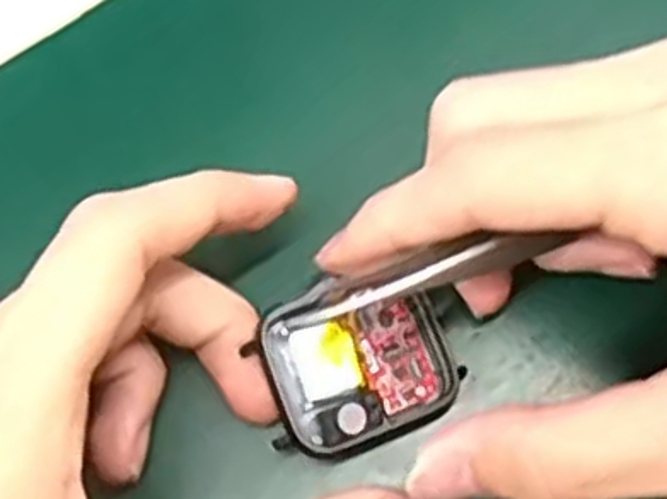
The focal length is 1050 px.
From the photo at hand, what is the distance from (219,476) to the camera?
0.259 metres

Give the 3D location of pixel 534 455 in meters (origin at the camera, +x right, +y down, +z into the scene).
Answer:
(0.041, 0.042, 0.217)

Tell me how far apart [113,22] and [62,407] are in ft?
0.429

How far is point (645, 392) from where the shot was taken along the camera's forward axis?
21.2cm

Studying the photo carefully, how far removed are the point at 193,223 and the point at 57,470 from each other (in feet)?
0.188

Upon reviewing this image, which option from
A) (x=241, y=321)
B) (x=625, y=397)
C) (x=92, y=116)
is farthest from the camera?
(x=92, y=116)

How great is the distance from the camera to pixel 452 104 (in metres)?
0.234

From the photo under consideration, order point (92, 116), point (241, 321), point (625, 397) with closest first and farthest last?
1. point (625, 397)
2. point (241, 321)
3. point (92, 116)

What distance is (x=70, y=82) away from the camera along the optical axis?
29.0 centimetres

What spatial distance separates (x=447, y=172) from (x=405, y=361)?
0.186ft

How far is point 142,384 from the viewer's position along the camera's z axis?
252mm

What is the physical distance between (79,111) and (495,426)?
143 millimetres

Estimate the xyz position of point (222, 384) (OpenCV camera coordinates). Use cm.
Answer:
(-2.6, 3.2, 25.3)

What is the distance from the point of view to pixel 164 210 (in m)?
0.223

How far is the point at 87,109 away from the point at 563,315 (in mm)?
138

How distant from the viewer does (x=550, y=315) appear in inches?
10.31

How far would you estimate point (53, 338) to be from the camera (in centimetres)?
20.2

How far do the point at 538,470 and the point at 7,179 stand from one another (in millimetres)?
159

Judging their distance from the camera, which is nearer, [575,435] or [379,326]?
[575,435]

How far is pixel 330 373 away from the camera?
251mm

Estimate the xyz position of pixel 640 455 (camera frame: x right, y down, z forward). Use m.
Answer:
(0.061, 0.041, 0.211)
